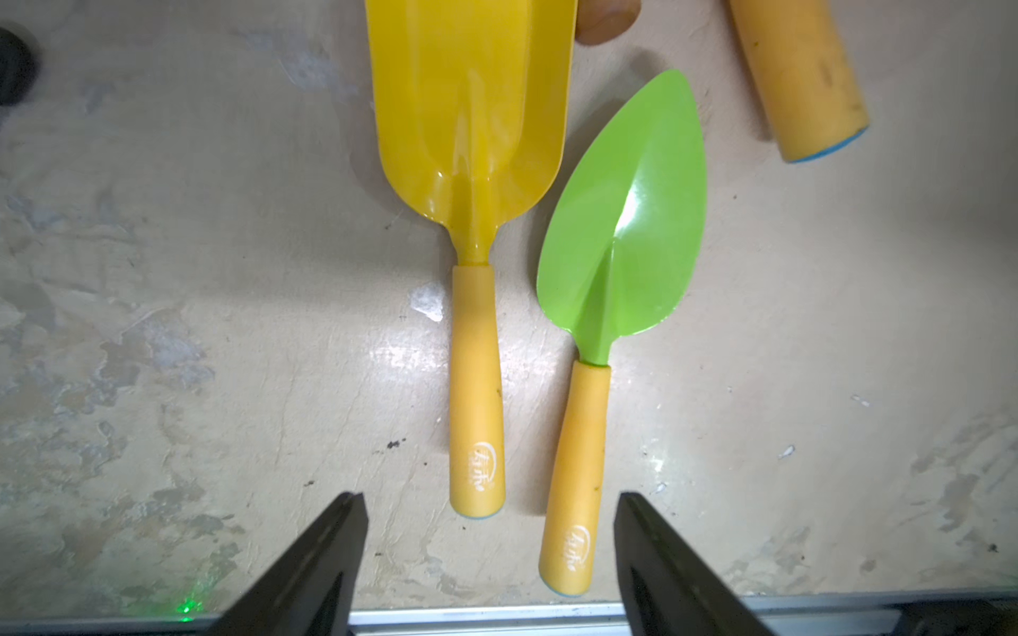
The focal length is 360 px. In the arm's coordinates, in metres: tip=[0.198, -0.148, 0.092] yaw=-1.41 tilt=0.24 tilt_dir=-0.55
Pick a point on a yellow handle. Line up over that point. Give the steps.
Yellow handle: pixel (578, 475)
Going straight down, the gripper lands at: (472, 408)
Error right in the image ≈ 0.048 m
Error up in the image ≈ -0.038 m
Image right, in the arm's axes = (cos(yaw), sin(yaw)) = (cos(-1.41), sin(-1.41)) = (0.160, -0.987)
Image up, in the arm's axes = (-sin(yaw), cos(yaw)) = (0.987, 0.160)
Move = error right × image right + error up × image up = 0.048 × (0.160, -0.987) + (-0.038) × (0.987, 0.160) = (-0.030, -0.053) m
New position = tip + move = (0.198, -0.148) + (-0.030, -0.053) = (0.168, -0.201) m
Distance to move = √((-0.030)² + (-0.053)²) = 0.061 m
Lined up before the move (within 0.02 m)? 0.061 ≥ 0.02, so no
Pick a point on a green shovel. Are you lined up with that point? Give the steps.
Green shovel: pixel (620, 248)
Going straight down, the gripper lands at: (472, 408)
Error right in the image ≈ 0.064 m
Error up in the image ≈ 0.057 m
Image right, in the arm's axes = (cos(yaw), sin(yaw)) = (cos(-1.41), sin(-1.41)) = (0.160, -0.987)
Image up, in the arm's axes = (-sin(yaw), cos(yaw)) = (0.987, 0.160)
Move = error right × image right + error up × image up = 0.064 × (0.160, -0.987) + 0.057 × (0.987, 0.160) = (0.066, -0.054) m
New position = tip + move = (0.198, -0.148) + (0.066, -0.054) = (0.264, -0.202) m
Distance to move = √(0.066² + (-0.054)²) = 0.085 m
Lined up (within 0.02 m)? 0.085 ≥ 0.02, so no
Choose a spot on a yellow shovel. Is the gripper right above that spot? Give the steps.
Yellow shovel: pixel (468, 60)
Going straight down, the gripper lands at: (472, 408)
Error right in the image ≈ 0.001 m
Error up in the image ≈ 0.114 m
Image right, in the arm's axes = (cos(yaw), sin(yaw)) = (cos(-1.41), sin(-1.41)) = (0.160, -0.987)
Image up, in the arm's axes = (-sin(yaw), cos(yaw)) = (0.987, 0.160)
Move = error right × image right + error up × image up = 0.001 × (0.160, -0.987) + 0.114 × (0.987, 0.160) = (0.113, 0.017) m
New position = tip + move = (0.198, -0.148) + (0.113, 0.017) = (0.311, -0.131) m
Distance to move = √(0.113² + 0.017²) = 0.114 m
Lined up (within 0.02 m)? 0.114 ≥ 0.02, so no
